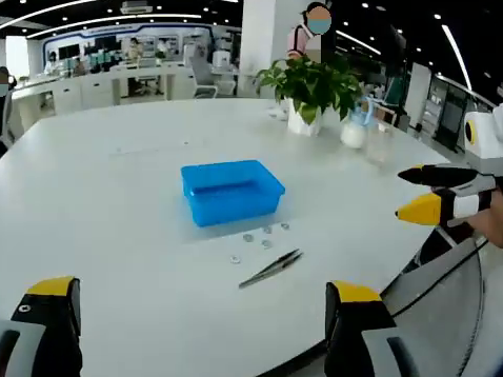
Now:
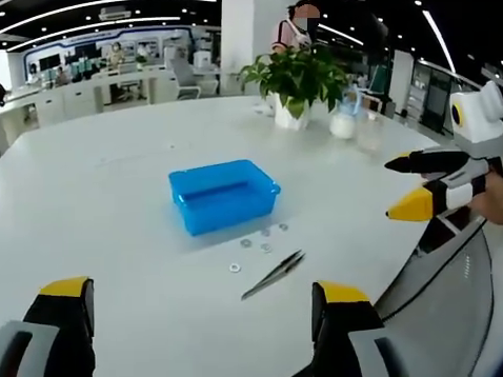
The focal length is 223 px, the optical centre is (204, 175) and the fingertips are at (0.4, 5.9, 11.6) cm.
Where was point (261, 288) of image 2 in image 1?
[257, 280]
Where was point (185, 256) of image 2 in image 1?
[190, 246]
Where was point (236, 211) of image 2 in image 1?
[241, 207]
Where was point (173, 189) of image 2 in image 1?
[184, 182]
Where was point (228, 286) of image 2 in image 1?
[228, 277]
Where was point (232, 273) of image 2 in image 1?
[232, 263]
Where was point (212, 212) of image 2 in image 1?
[219, 206]
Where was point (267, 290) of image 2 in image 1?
[263, 282]
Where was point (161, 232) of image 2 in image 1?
[169, 222]
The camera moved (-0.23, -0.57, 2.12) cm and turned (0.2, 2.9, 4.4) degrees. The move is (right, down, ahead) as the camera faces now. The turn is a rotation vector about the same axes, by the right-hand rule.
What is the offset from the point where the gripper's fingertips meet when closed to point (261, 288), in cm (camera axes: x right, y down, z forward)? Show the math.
Match in image 1: (257, 280)
Lens distortion: too large to triangulate
Depth ~ 26.0 cm
Right of the camera ~ 7.4 cm
Down from the camera ~ 14.8 cm
From the fingertips = (right, down, depth) - fingertips = (7.4, 14.8, 26.0) - (0.4, 5.9, 11.6) = (7.0, 8.9, 14.4) cm
If I closed now, would that point be between the fingertips? no
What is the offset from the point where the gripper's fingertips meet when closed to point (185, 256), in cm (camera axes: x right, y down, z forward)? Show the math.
Match in image 1: (190, 246)
Lens distortion: small
Corrected for the turn = (190, 246) rotated by (-0.2, -2.9, -4.4) degrees = (184, 248)
Disparity in y = 248 - 256 = -8 px, too small to triangulate
Depth ~ 30.8 cm
Right of the camera ~ -2.7 cm
Down from the camera ~ 11.7 cm
From the fingertips = (right, down, depth) - fingertips = (-2.7, 11.7, 30.8) - (0.4, 5.9, 11.6) = (-3.1, 5.8, 19.2) cm
If I closed now, would that point be between the fingertips? no
